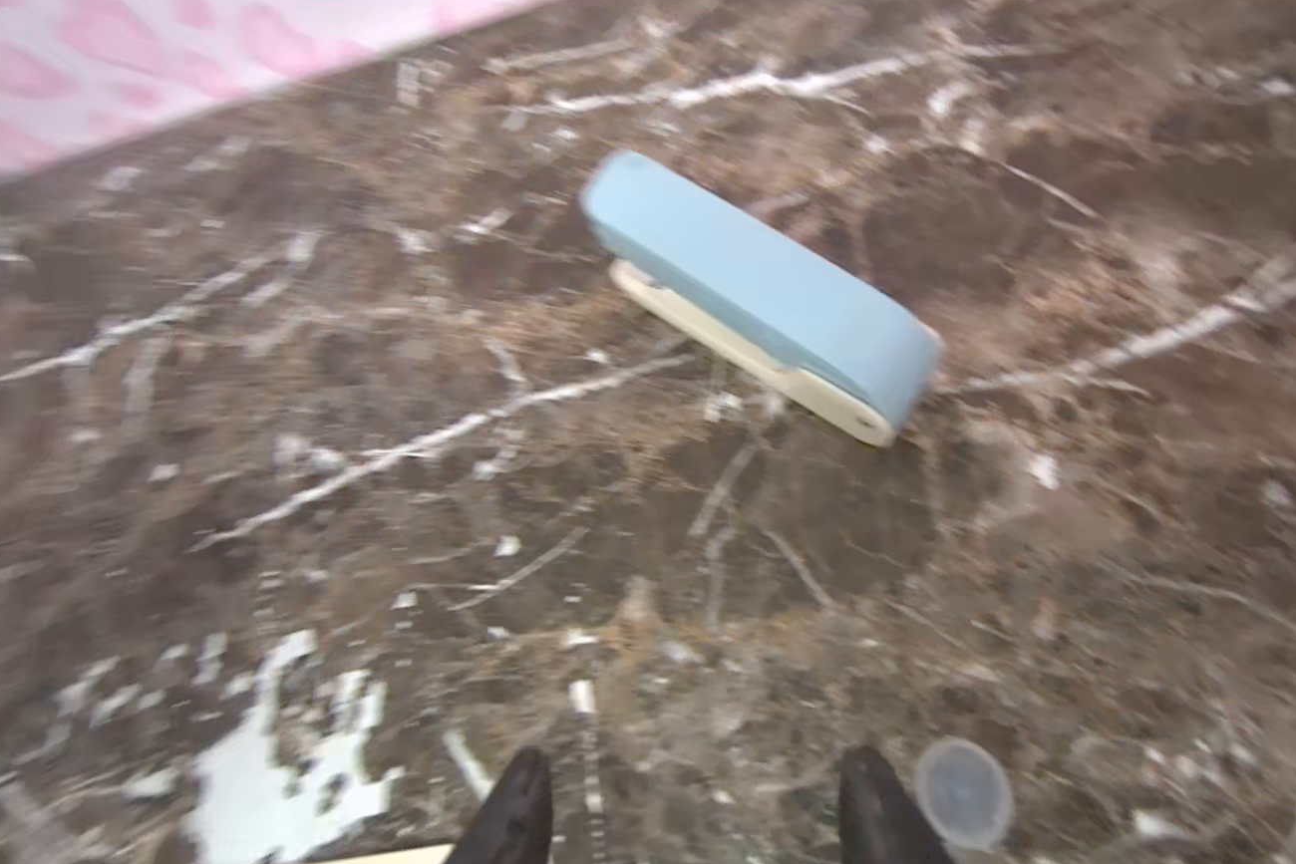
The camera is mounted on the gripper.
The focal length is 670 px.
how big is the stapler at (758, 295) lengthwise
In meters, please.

It measures roughly 0.150 meters.

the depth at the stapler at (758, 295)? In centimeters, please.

24.2 centimeters from the camera.

